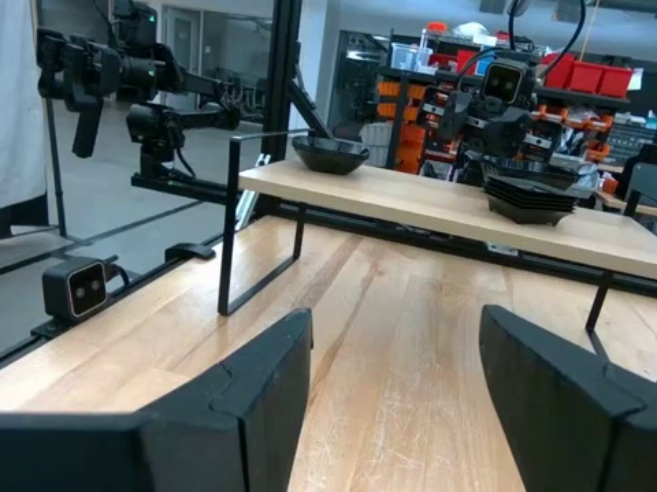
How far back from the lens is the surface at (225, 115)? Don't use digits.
ninety-nine centimetres

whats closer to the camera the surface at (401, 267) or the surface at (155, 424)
the surface at (155, 424)

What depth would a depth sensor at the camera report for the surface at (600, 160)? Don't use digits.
two hundred nine centimetres

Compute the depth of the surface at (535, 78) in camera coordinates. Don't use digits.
fifty-five centimetres

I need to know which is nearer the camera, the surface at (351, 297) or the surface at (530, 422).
the surface at (530, 422)

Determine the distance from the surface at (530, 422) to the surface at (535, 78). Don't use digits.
fifty-seven centimetres

